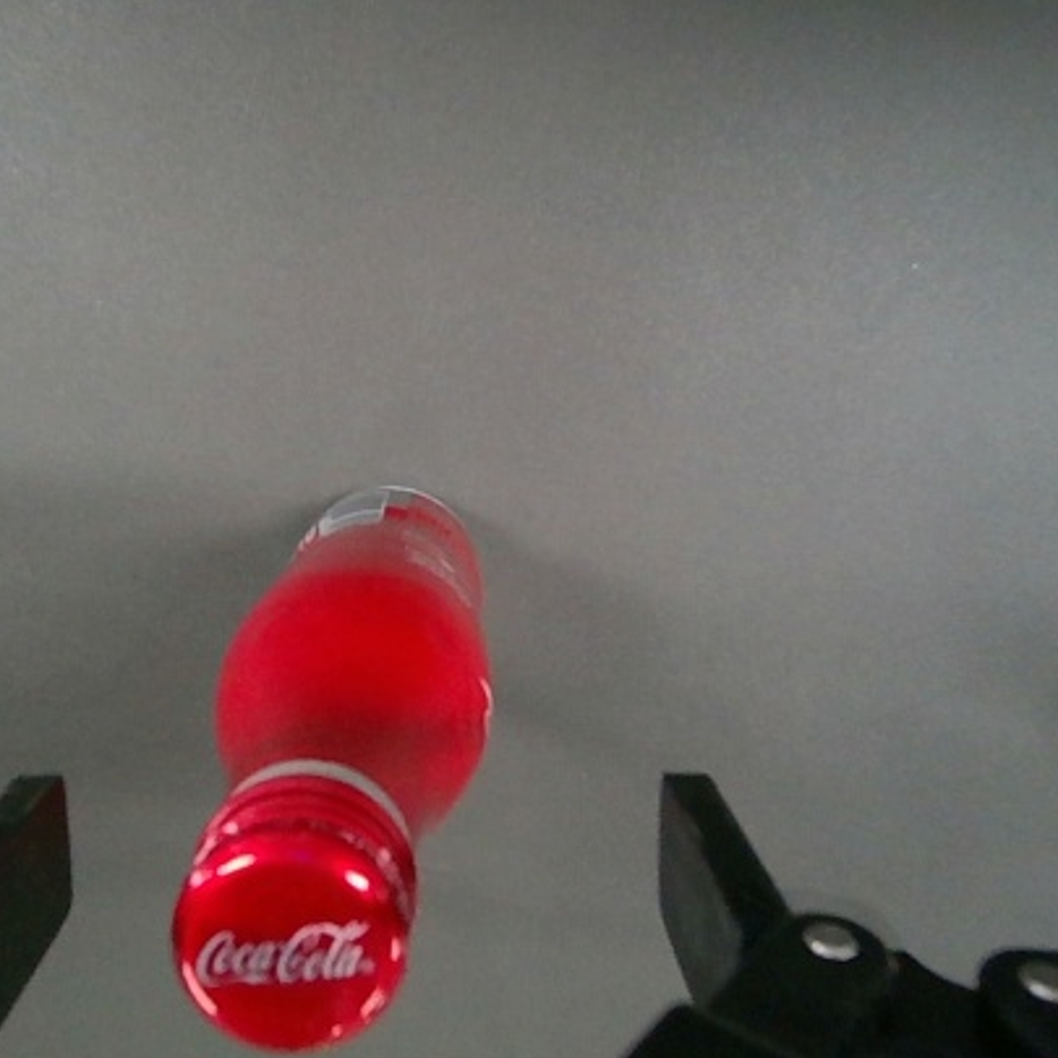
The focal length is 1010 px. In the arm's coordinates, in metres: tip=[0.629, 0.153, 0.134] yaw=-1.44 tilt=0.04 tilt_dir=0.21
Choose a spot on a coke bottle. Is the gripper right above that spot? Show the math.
Coke bottle: pixel (346, 735)
Going straight down, the gripper lands at: (353, 793)
Gap right in the picture ≈ -0.001 m
Gap up in the picture ≈ 0.009 m
Picture right, in the arm's axes = (cos(yaw), sin(yaw)) = (cos(-1.44), sin(-1.44)) = (0.130, -0.991)
Picture up, in the arm's axes = (-sin(yaw), cos(yaw)) = (0.991, 0.130)
Move = gap right × picture right + gap up × picture up = -0.001 × (0.130, -0.991) + 0.009 × (0.991, 0.130) = (0.009, 0.002) m
Target = tip + move = (0.629, 0.153) + (0.009, 0.002) = (0.638, 0.155) m
Distance to move = √(0.009² + 0.002²) = 0.009 m
Lined up (within 0.02 m)? 0.009 < 0.02, so yes
